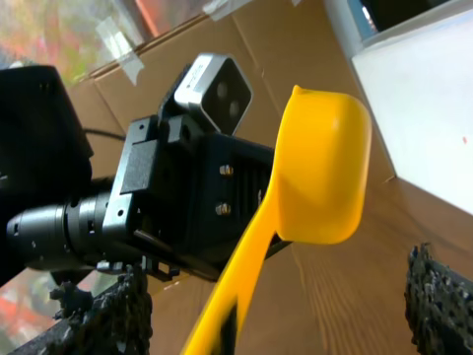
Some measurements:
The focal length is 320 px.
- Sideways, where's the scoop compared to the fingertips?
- 1.7cm right
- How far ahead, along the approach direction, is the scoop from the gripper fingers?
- about 3.1cm
